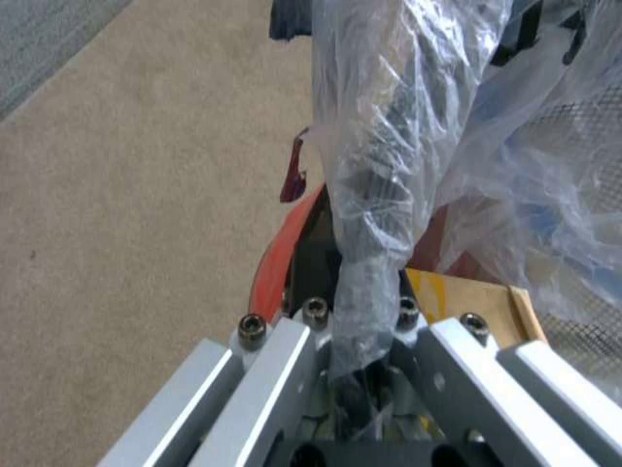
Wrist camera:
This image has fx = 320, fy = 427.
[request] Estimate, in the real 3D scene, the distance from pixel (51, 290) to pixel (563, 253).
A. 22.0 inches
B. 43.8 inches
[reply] A
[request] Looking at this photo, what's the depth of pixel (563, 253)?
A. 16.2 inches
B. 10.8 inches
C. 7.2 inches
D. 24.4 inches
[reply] C
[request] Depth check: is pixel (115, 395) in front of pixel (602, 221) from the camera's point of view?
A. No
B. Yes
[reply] A
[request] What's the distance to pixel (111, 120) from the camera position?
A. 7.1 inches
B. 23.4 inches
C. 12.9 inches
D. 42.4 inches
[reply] B
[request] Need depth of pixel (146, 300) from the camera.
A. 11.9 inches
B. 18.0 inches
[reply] B
